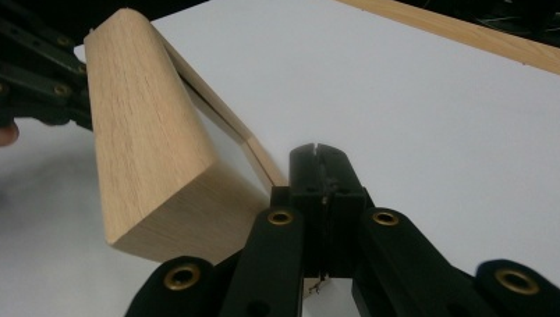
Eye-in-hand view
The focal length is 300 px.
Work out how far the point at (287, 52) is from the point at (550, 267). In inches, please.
about 11.3 inches
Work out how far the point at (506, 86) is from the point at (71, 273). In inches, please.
about 14.3 inches
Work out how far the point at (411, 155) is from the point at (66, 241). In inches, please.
about 9.6 inches
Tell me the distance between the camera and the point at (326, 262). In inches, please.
about 3.3 inches
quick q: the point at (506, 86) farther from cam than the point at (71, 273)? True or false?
true
